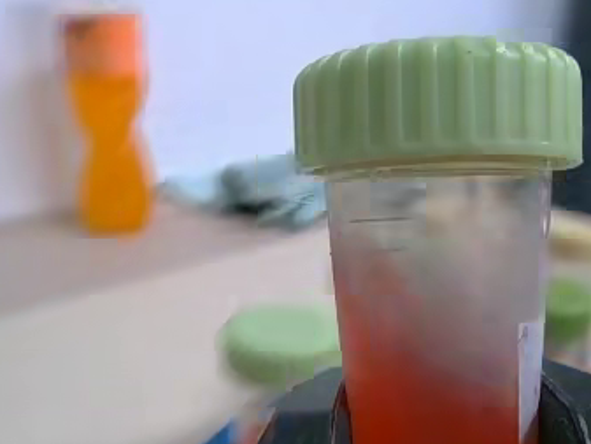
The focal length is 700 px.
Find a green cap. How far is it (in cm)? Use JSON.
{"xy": [437, 99], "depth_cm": 7.0}
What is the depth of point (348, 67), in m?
0.07
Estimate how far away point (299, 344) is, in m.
0.18
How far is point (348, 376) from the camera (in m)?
0.08
